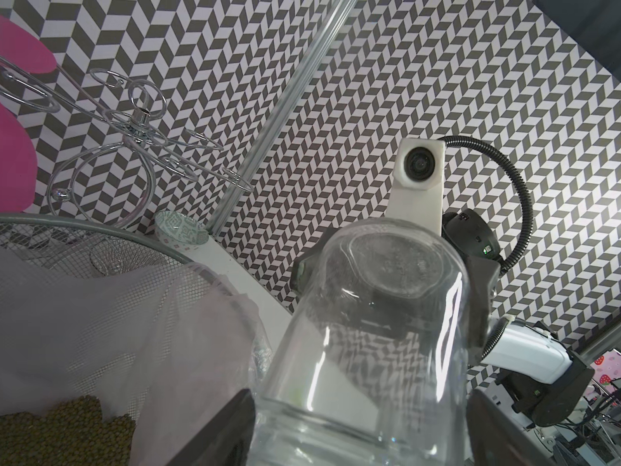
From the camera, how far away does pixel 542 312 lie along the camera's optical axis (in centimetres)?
58.3

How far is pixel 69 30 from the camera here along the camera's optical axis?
362 mm

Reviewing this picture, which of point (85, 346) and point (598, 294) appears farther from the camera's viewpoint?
point (598, 294)

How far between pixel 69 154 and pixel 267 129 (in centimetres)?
41.7

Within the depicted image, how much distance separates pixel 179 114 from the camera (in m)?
0.535

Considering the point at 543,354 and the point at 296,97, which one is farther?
the point at 296,97

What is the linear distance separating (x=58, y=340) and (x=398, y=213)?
33.0 cm

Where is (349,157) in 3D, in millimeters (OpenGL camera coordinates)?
(114, 190, -708)

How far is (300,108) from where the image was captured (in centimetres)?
73.8

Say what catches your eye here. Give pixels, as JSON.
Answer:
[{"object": "jar", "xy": [376, 330]}]

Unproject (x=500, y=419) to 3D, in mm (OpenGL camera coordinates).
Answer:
(55, -50, -65)

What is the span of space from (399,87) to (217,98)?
1.378 ft

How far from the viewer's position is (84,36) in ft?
1.228

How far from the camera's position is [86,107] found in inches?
16.78

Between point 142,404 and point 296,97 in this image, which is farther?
point 296,97

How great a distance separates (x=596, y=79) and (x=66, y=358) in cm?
97.3

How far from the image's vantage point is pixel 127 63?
0.424 metres

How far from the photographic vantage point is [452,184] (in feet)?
2.047
